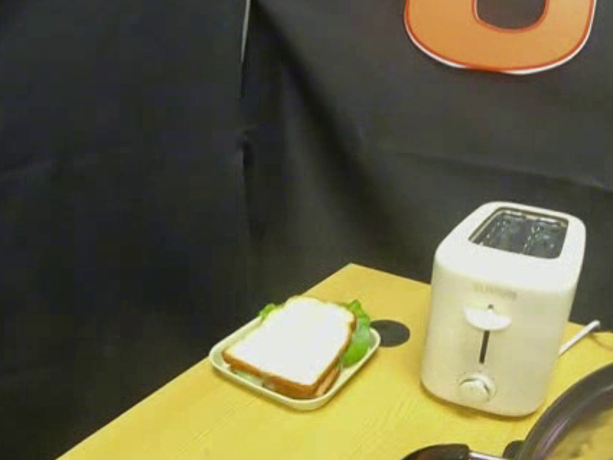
**Question:** Quick one: depth of the white two-slot toaster at x=502, y=309? [centimetres] Roughly is fine. Answer in JSON.
**Answer:** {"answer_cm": 33}

**Question:** Check whether the distance from the camera to point x=149, y=48 is below 100 centimeters. Answer in JSON.
**Answer:** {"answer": true}

**Question:** I need the actual distance from point x=515, y=254 to the white two-slot toaster at x=502, y=309, not the on-screen one. [centimetres] Roughly is fine. Answer in JSON.
**Answer:** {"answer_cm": 6}

